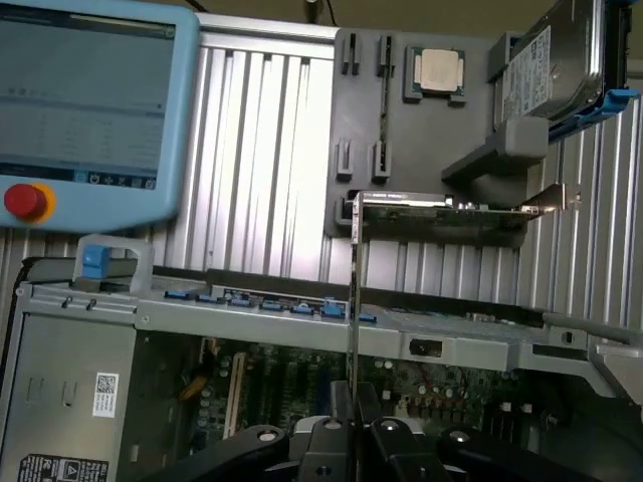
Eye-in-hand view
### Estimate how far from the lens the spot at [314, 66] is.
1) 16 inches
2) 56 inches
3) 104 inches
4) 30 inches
1) 16 inches

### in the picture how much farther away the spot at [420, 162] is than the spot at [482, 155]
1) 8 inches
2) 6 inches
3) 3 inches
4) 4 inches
4) 4 inches

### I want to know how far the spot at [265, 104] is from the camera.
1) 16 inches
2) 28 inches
1) 16 inches

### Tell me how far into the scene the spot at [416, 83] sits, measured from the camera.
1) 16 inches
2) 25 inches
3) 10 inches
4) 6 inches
1) 16 inches

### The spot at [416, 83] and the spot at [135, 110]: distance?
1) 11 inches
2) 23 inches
1) 11 inches

